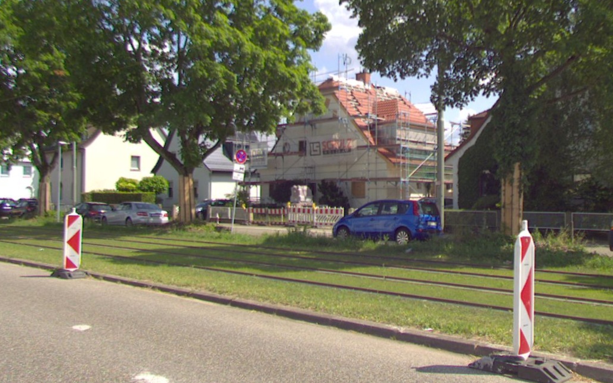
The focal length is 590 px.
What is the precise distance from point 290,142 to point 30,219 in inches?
697

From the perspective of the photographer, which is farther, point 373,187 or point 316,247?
point 373,187

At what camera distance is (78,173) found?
64.0 meters

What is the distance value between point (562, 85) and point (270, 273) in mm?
16611

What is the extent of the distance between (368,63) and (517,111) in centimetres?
473

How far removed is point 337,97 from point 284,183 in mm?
7779

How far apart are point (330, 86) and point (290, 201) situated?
27.7 feet

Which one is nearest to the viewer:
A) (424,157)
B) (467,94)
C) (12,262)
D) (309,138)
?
(12,262)

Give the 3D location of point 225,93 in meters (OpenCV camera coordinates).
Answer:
(-3.53, -4.23, 26.99)

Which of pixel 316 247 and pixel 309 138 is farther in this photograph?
pixel 309 138

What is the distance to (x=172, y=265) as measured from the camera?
14123mm

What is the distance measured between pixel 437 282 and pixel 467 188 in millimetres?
22652

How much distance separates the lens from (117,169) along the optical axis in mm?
65382

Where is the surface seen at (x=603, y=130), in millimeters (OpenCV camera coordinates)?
(11733, -2308, 22324)

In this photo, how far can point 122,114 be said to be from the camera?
27140mm

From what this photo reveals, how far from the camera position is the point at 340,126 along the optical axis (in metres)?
39.9

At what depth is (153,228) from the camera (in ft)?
97.1

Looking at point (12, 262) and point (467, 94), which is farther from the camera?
point (467, 94)

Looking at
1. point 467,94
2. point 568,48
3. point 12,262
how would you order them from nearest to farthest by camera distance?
point 568,48 → point 12,262 → point 467,94

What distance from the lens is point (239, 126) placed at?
102 feet

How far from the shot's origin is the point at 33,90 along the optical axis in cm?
3884

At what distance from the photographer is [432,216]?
18846mm

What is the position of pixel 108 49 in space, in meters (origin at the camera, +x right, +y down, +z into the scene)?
(-7.98, -5.65, 25.26)
